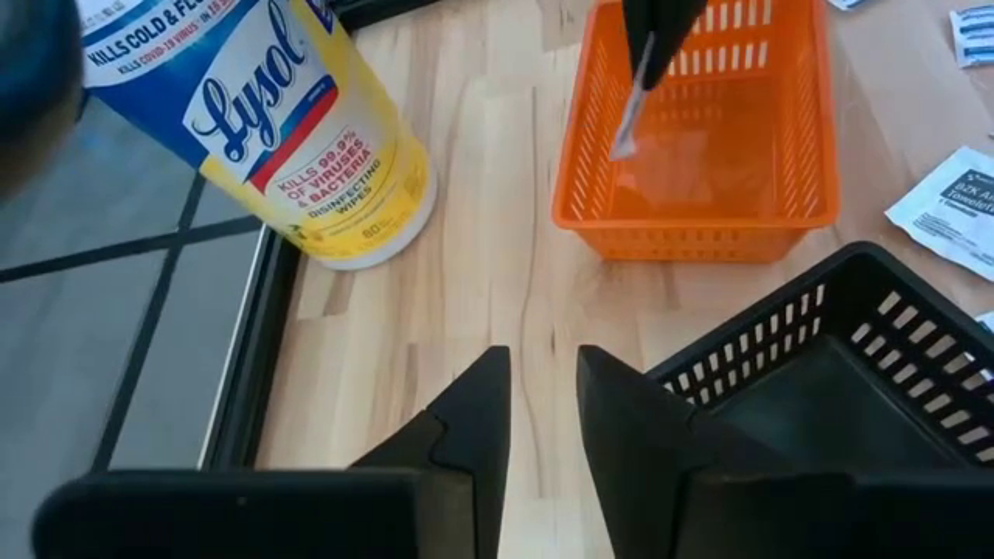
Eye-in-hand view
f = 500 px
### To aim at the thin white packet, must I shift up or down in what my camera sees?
up

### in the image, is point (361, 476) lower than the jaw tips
yes

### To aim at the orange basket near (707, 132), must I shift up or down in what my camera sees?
up

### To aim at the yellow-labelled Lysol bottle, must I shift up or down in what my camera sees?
up

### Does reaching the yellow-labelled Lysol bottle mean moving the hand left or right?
left

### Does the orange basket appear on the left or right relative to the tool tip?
right

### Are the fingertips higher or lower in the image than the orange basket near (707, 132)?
lower

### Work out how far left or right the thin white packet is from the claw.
5.4 cm right

